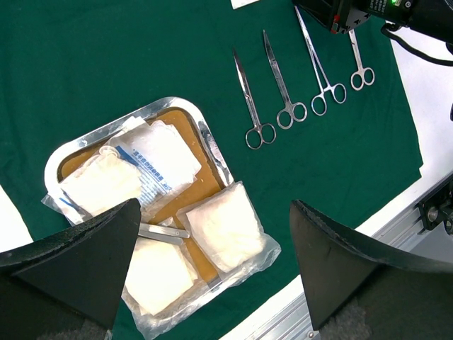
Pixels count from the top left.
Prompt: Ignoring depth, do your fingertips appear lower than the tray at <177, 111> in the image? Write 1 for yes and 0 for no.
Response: 1

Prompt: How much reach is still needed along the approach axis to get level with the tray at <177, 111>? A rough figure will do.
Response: 7 in

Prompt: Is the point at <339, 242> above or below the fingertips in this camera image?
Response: below

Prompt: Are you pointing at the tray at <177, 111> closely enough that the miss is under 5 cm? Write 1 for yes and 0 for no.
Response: 0

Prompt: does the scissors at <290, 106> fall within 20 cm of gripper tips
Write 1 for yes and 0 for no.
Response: 0

